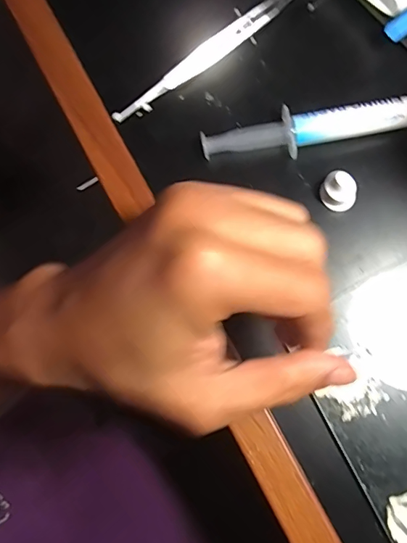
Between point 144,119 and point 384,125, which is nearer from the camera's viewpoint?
point 384,125

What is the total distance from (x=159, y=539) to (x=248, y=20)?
0.389 meters

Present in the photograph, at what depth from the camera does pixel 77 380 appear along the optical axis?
186mm

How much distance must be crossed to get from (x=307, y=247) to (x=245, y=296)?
0.119 feet

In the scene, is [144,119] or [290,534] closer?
[290,534]

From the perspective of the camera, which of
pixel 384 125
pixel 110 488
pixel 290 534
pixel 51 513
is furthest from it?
pixel 110 488

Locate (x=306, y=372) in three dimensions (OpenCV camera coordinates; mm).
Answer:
(42, 40, 172)

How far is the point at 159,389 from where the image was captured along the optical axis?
16.7 cm

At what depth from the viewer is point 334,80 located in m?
0.285

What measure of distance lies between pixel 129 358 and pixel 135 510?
27.0 centimetres

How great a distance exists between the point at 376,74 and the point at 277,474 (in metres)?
0.254

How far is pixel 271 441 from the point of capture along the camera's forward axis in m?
0.246

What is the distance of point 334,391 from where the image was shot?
0.796 feet

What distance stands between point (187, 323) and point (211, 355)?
25 millimetres

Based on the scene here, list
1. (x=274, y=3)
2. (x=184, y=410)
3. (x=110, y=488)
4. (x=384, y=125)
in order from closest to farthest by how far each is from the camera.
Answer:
(x=184, y=410) < (x=384, y=125) < (x=274, y=3) < (x=110, y=488)

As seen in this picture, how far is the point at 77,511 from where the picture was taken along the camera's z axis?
0.342 meters

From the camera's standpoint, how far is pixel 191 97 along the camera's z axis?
29.3 cm

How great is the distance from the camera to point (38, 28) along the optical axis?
30.6 centimetres

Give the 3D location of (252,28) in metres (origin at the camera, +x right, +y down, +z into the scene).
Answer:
(0.034, -0.157, 0.288)

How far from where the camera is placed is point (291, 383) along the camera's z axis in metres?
0.171

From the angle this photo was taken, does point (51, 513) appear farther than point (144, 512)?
No

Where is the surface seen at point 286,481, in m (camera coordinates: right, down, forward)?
(0.047, 0.116, 0.241)

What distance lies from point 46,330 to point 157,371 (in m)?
0.050
